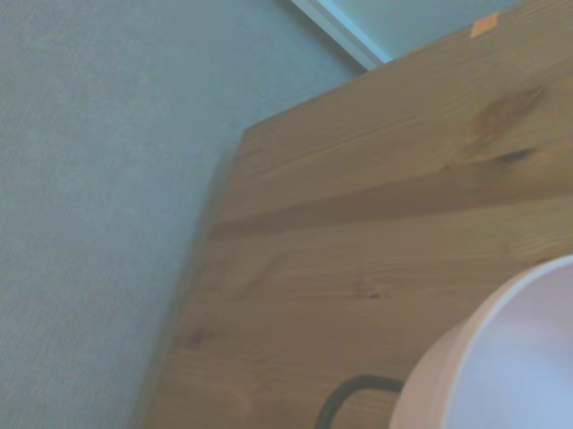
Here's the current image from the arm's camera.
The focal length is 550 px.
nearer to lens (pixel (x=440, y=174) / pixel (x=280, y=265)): pixel (x=440, y=174)
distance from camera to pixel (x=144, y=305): 64.5 cm
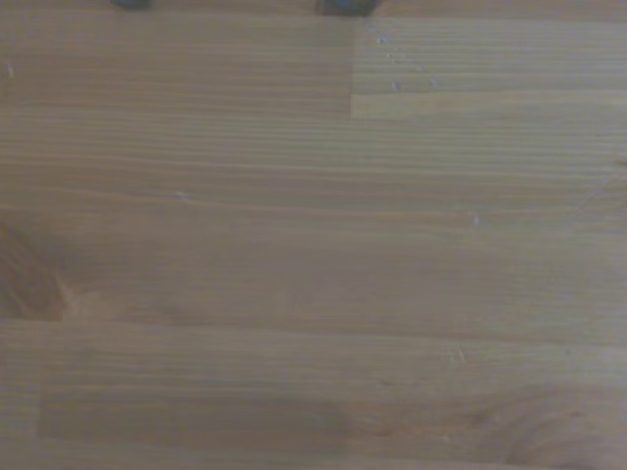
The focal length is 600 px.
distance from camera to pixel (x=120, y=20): 27.7 cm
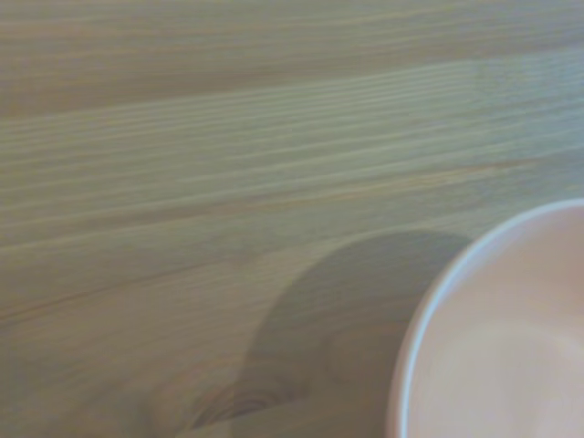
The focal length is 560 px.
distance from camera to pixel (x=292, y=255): 18.4 cm
